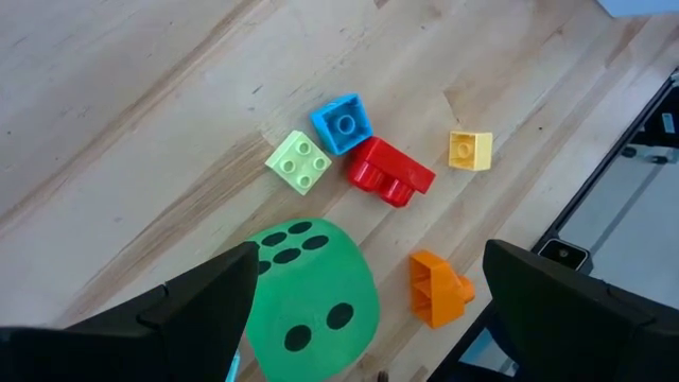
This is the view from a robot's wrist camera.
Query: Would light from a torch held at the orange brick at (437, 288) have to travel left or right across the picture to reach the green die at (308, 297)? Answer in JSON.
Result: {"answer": "left"}
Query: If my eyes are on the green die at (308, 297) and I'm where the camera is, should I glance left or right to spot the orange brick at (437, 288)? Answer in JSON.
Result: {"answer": "right"}
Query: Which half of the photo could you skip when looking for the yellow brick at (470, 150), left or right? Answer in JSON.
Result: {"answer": "left"}
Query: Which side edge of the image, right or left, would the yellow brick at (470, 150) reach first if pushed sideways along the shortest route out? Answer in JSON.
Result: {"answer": "right"}
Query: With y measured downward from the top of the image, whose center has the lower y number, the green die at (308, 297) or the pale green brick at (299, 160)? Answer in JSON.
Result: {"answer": "the pale green brick"}
